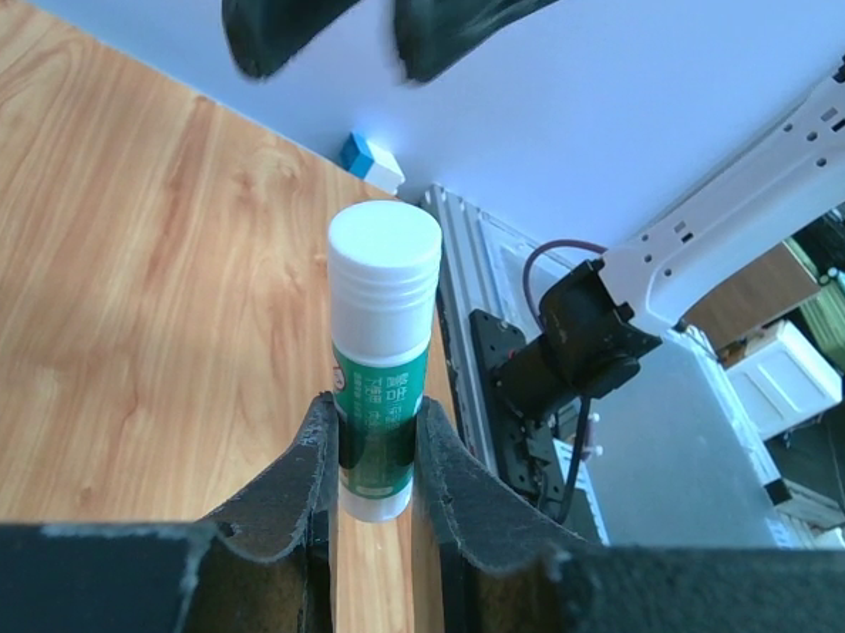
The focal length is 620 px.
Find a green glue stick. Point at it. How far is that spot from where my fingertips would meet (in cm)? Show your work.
Where the fingertips would meet: at (382, 410), depth ≈ 14.9 cm
Green glue stick: at (383, 233), depth ≈ 10.3 cm
Forward = object depth - fingertip depth = 10.3 - 14.9 = -4.6 cm
Right of the fingertips ≈ 0.1 cm
Down from the fingertips ≈ -3.5 cm
Total distance = sqrt(forward^2 + right^2 + down^2) = sqrt((-4.6)^2 + 0.1^2 + (-3.5)^2) = 5.8 cm
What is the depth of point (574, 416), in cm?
61.8
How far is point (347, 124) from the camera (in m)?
0.699
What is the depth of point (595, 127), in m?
0.726
